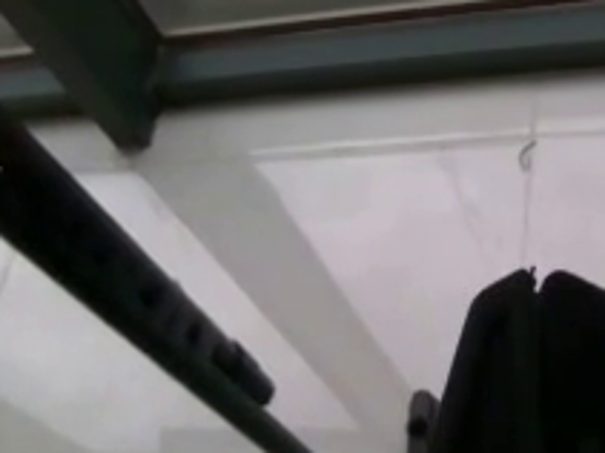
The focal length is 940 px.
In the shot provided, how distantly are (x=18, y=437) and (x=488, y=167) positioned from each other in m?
0.738

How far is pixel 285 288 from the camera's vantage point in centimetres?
129.1

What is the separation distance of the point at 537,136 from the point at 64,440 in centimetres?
76.1

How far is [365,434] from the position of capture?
113.5 cm

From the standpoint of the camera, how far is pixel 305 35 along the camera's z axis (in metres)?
1.453

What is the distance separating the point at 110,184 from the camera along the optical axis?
4.940 ft

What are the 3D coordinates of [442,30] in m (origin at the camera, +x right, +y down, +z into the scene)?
(0.206, -0.282, 1.362)

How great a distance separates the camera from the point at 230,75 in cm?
147.0

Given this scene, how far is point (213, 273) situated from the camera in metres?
1.347

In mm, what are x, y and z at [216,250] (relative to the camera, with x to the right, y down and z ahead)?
(-116, 37, 1367)

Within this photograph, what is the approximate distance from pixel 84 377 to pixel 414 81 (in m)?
0.628

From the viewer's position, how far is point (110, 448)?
49.42 inches

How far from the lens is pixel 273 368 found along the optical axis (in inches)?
48.53

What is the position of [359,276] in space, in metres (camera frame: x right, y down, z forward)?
(0.080, 0.068, 1.257)

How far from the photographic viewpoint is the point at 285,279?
129.7 centimetres
